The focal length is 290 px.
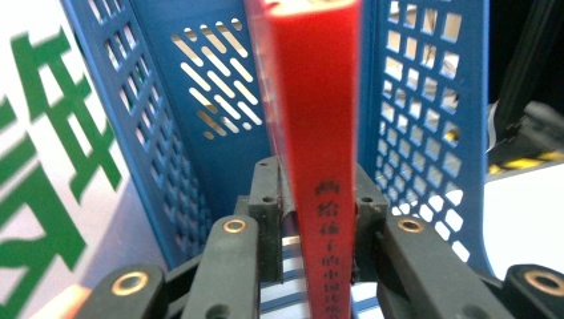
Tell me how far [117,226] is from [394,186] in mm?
217

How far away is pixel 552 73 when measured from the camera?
3.748ft

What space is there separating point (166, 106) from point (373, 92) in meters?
0.165

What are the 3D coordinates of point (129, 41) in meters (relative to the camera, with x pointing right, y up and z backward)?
(-0.085, 0.066, -0.160)

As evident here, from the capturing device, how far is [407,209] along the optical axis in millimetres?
238

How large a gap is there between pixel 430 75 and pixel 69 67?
0.585 ft

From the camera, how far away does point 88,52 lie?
0.351 ft

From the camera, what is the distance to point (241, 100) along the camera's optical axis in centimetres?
23.0

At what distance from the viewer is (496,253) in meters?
0.274

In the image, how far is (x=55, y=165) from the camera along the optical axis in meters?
0.081

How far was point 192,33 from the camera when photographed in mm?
197

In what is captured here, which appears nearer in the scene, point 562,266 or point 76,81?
point 76,81

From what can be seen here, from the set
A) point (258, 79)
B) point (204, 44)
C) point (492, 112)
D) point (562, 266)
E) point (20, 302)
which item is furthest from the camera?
point (492, 112)

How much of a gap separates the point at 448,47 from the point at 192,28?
0.517 ft

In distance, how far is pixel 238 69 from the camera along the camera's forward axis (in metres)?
0.216

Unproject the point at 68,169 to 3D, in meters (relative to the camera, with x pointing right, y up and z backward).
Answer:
(-0.064, -0.003, -0.085)

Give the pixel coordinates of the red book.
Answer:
[317,133]

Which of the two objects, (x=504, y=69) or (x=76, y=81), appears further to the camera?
(x=504, y=69)
